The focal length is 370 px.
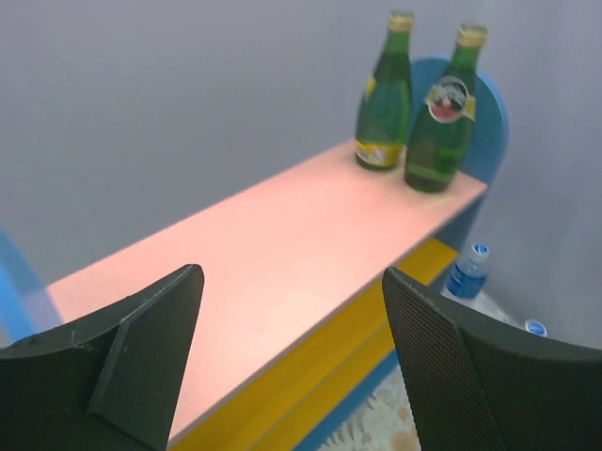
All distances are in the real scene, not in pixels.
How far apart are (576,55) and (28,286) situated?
0.793m

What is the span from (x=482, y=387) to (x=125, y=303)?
90 millimetres

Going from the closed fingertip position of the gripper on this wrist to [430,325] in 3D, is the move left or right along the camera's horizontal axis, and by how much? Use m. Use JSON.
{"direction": "right", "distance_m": 0.038}

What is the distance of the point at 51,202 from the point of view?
2.059 ft

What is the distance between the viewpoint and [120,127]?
0.602 meters

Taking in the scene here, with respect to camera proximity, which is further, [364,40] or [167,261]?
[364,40]

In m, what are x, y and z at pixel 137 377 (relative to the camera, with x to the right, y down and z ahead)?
(-0.039, 0.037, 0.091)

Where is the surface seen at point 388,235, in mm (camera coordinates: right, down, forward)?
(105, 7, 408)

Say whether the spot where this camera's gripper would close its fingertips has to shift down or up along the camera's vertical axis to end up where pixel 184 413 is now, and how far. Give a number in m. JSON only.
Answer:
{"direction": "down", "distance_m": 0.116}

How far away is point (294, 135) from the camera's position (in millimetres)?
766

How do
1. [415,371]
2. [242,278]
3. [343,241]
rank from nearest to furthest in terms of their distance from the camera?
1. [415,371]
2. [242,278]
3. [343,241]

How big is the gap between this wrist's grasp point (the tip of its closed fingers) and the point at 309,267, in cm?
22.3

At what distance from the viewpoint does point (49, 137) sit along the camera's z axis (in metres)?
0.565

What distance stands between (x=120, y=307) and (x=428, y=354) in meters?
0.083

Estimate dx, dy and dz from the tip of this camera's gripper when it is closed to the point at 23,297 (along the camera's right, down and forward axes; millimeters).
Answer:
(-147, 20, 50)

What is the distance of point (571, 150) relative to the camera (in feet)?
2.088

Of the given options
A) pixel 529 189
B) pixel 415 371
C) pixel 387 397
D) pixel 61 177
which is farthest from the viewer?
pixel 529 189

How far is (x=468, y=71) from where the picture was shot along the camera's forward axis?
0.375 metres

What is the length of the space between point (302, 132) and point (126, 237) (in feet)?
1.368

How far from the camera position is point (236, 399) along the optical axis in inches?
15.78

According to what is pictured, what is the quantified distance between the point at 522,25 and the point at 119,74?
69.6 centimetres

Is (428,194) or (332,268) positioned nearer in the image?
(332,268)

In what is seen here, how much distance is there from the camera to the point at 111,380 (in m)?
0.078

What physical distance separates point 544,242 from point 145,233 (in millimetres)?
804

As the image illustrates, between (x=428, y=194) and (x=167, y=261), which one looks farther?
(x=428, y=194)

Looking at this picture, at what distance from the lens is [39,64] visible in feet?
1.649

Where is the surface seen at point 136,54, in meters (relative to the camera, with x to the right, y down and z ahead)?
(-0.235, -0.262, 0.547)
